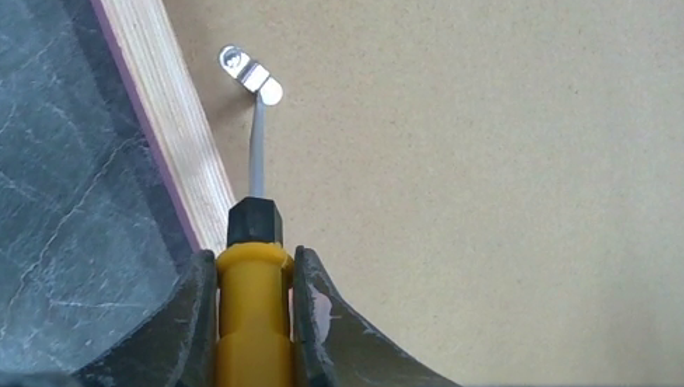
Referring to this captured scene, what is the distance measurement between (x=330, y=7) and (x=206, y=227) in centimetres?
7.9

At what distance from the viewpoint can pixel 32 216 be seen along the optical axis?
0.17 metres

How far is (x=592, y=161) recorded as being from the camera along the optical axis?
26.5 cm

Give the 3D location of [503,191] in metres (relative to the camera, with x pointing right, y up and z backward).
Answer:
(0.061, 0.001, -0.244)

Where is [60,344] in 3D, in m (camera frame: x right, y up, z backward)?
(-0.088, -0.047, -0.181)

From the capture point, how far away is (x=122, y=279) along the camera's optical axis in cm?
18.5

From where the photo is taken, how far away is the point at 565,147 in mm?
255

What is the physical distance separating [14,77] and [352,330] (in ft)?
0.40

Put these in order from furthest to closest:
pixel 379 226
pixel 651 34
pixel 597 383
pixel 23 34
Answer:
1. pixel 597 383
2. pixel 651 34
3. pixel 379 226
4. pixel 23 34

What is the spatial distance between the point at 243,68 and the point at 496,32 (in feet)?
0.32

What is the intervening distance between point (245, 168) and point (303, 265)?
73 mm

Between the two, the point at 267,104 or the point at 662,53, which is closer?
the point at 267,104

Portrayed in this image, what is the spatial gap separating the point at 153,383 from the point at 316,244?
0.14 meters

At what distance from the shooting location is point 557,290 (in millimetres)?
275

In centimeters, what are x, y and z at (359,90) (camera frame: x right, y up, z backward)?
(0.5, 3.4, -20.2)

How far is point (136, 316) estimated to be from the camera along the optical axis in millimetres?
191

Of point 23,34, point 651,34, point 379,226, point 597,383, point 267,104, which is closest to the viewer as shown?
point 23,34

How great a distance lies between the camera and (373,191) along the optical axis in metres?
0.21

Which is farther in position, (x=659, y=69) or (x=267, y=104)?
(x=659, y=69)

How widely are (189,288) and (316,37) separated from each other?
0.11 m

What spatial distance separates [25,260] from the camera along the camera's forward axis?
16.9 cm

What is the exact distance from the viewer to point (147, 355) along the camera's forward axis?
8.2cm
